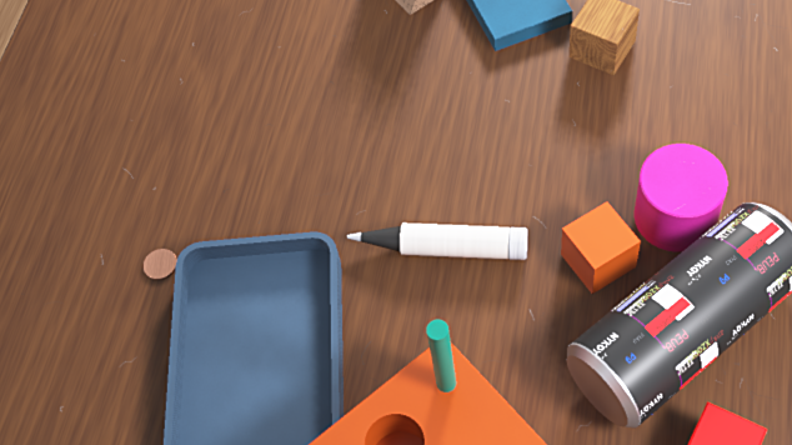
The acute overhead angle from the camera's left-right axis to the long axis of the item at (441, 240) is 6 degrees.
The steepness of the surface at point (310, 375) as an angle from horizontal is 0 degrees.
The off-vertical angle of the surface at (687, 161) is 90 degrees.
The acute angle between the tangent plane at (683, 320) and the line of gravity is 73 degrees.
